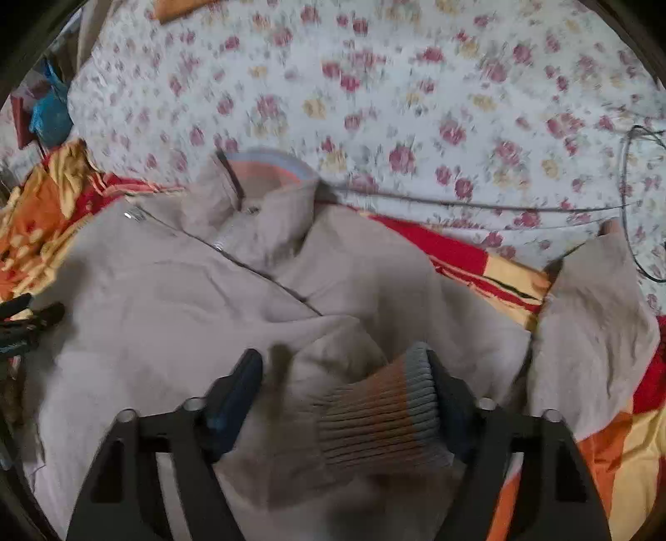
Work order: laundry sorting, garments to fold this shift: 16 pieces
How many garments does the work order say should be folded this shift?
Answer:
The work order says 16 pieces should be folded this shift.
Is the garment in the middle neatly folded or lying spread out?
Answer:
Spread out and rumpled
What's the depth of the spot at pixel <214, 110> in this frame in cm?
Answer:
24.3 cm
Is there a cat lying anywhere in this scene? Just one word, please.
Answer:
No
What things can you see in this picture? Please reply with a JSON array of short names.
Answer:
["grey jacket", "floral fabric", "red, orange and yellow cloth", "thin dark cable", "teal object", "black gripper fingers"]
